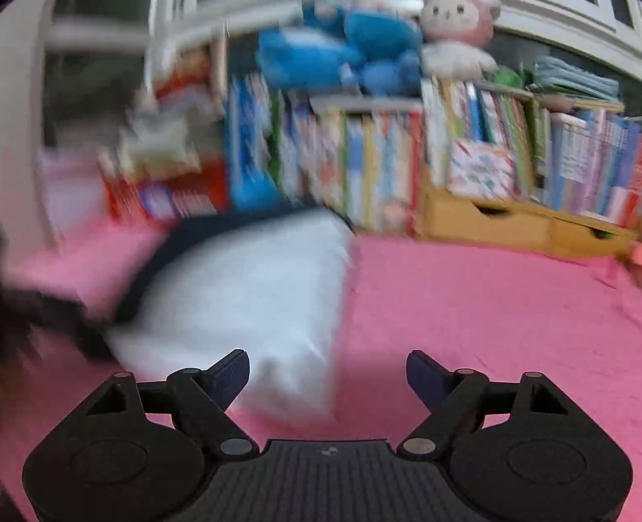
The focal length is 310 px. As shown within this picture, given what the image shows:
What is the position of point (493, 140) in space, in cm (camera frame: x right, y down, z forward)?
(30.5, -22.1, 47.4)

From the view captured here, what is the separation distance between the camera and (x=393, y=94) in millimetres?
492

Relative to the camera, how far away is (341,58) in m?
0.48

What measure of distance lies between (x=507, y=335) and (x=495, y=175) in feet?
0.97

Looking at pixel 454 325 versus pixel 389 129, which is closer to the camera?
pixel 454 325

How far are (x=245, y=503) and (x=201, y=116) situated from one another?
0.61 meters

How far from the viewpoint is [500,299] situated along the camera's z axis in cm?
33.1

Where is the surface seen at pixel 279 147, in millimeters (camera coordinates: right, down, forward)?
(-78, -213, 558)

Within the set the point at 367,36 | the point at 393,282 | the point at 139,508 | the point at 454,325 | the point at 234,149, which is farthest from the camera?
the point at 234,149

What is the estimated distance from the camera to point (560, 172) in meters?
0.41

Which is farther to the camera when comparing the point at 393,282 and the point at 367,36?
the point at 367,36

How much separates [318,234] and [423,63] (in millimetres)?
384

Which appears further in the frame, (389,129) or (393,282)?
(389,129)

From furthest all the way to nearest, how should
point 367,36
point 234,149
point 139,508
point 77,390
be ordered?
point 234,149, point 367,36, point 77,390, point 139,508

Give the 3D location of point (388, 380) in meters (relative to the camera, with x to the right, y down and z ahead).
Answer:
(0.051, 0.090, 0.222)

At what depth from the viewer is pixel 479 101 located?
18.01 inches

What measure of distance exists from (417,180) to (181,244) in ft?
1.22

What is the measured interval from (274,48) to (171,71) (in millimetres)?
294

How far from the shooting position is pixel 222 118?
53.9 centimetres

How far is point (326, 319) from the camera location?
0.28m

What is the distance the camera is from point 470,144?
1.429ft

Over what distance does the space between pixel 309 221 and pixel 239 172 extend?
24.1cm

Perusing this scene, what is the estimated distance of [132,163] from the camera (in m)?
0.56
